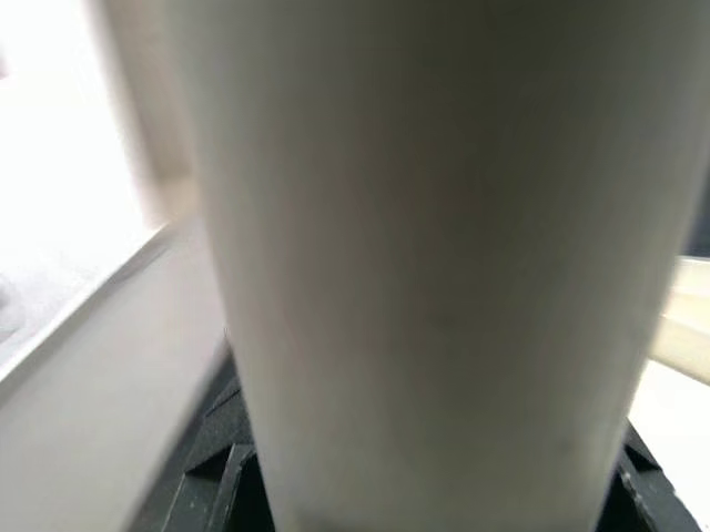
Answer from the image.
the point at (203, 27) depth value - 0.042 meters
true distance the point at (649, 98) to the point at (203, 27) - 0.042 meters
real distance the point at (249, 149) to the point at (208, 446) - 0.047 meters
distance camera to the point at (282, 165) - 0.046 meters
the point at (208, 446) observed depth - 0.068 meters
camera range to the point at (559, 214) - 0.044 meters
